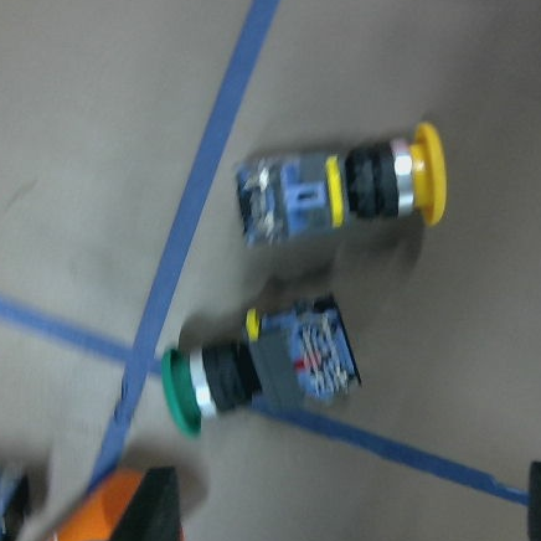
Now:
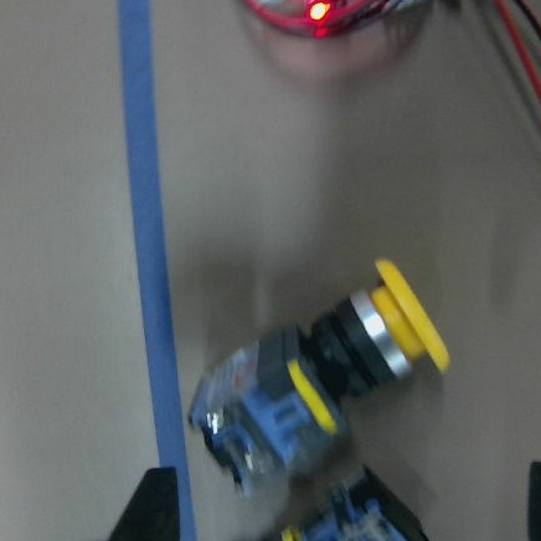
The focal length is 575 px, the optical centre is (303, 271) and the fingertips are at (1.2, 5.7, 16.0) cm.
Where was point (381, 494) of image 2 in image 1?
[338, 311]
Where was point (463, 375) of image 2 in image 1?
[436, 257]
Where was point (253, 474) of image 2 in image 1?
[260, 235]
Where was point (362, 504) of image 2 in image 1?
[323, 309]
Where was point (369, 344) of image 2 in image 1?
[392, 178]
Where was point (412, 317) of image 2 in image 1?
[435, 169]
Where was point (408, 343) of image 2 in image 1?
[422, 190]
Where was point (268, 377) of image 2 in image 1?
[306, 164]
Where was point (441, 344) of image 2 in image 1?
[444, 203]
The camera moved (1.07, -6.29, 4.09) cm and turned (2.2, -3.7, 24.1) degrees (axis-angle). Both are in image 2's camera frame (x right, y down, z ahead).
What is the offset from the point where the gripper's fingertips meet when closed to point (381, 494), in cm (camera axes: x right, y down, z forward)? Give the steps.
Same point in image 1: (338, 311)
Lens distortion: small
Corrected for the turn = (338, 311) rotated by (-2.2, 3.7, -24.1) degrees = (393, 307)
Parallax in y = 307 - 494 = -187 px
Pixels from centre = 307 - 271 = 36 px
Depth = (focal length · move down - pixels from centre · move ahead) / parallax = (575 · (-6.29) - 36 · 4.09) / (-187) = (-3616.75 - 147.24) / (-187) = -3763.99 / (-187) = 20.1 cm
Right of the camera = (x - centre x) · depth / focal length = (381 - 303) · 20.1 / 575 = 2.7 cm
Down from the camera = (y - centre y) · depth / focal length = (494 - 271) · 20.1 / 575 = 7.8 cm
From the fingertips = (right, down, depth) - fingertips = (2.7, 7.8, 20.1) - (1.2, 5.7, 16.0) = (1.5, 2.1, 4.1) cm
Between the fingers? no
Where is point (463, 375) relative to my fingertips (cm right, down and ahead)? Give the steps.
Same point in image 1: (436, 257)
Lens distortion: small
Corrected for the turn = (436, 257) rotated by (-2.2, 3.7, -24.1) degrees = (461, 217)
Parallax in y = 217 - 375 = -158 px
Pixels from centre = 217 - 271 = -54 px
Depth = (focal length · move down - pixels from centre · move ahead) / parallax = (575 · (-6.29) - (-54) · 4.09) / (-158) = (-3616.75 - (-220.86)) / (-158) = -3395.89 / (-158) = 21.5 cm
Right of the camera = (x - centre x) · depth / focal length = (463 - 303) · 21.5 / 575 = 6.0 cm
Down from the camera = (y - centre y) · depth / focal length = (375 - 271) · 21.5 / 575 = 3.9 cm
From the fingertips = (right, down, depth) - fingertips = (6.0, 3.9, 21.5) - (1.2, 5.7, 16.0) = (4.8, -1.8, 5.5) cm
Between the fingers? no
